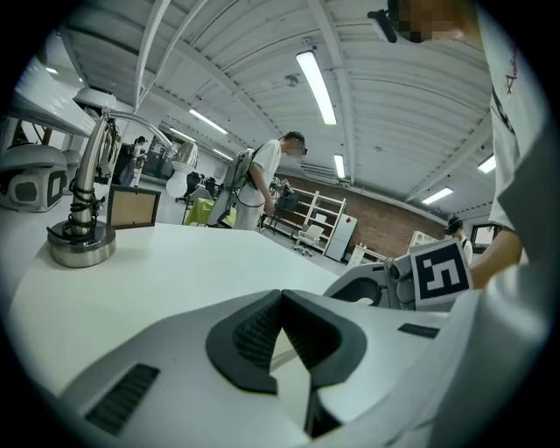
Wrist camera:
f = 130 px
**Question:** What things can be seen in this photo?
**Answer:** There is a white table, a metal desk lamp, a framed brown panel, a gripper, a black-and-white square marker, several people, shelves and ceiling lights.

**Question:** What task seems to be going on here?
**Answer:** People working with hand-held grippers at a table

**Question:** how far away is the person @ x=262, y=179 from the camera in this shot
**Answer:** Depth: 1.01 m.

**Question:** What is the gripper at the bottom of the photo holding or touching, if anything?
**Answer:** It doesn't appear to be holding anything

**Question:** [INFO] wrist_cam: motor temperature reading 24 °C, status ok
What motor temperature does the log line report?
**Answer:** The log line reports a motor temperature of 24 °C.

